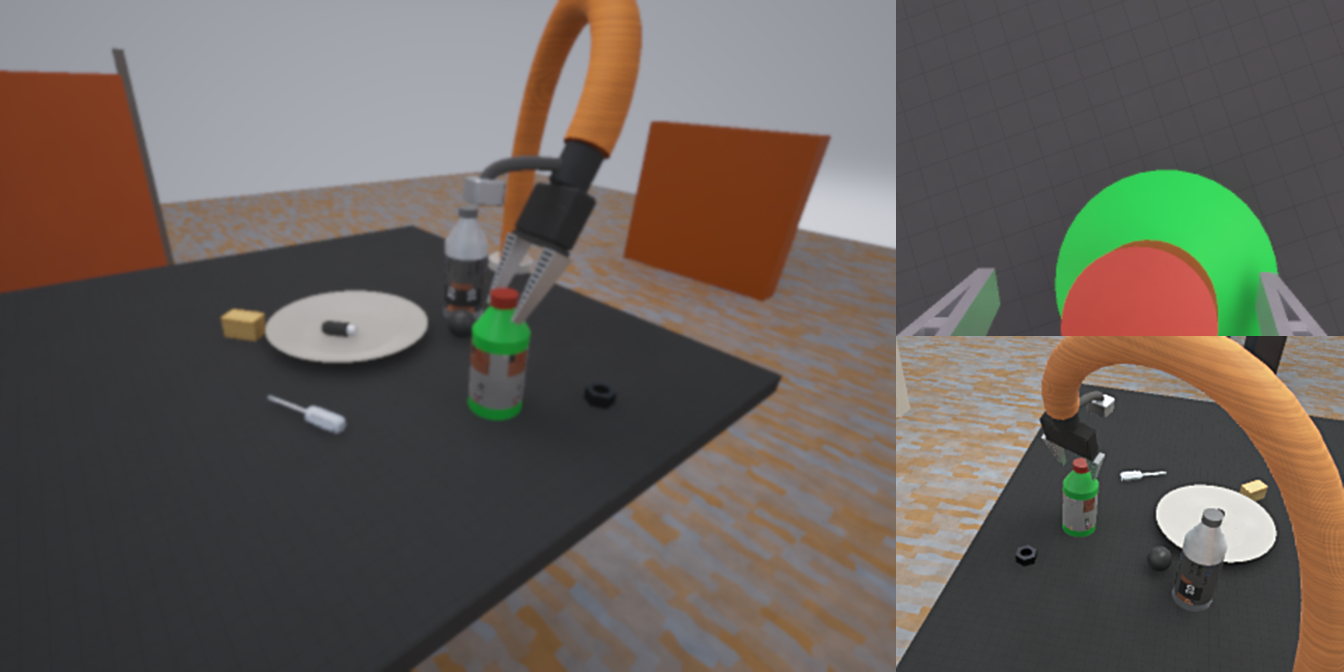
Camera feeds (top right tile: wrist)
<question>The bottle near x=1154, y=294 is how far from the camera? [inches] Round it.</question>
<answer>4 in or so.</answer>
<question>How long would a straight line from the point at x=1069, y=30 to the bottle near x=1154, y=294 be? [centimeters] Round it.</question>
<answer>Roughly 19 cm.</answer>
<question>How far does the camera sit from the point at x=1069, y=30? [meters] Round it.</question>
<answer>Around 0.25 m.</answer>
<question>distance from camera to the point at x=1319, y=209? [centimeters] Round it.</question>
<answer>Roughly 22 cm.</answer>
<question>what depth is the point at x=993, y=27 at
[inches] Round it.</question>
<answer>Around 10 in.</answer>
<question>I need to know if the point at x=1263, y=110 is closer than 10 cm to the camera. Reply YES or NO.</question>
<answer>NO</answer>
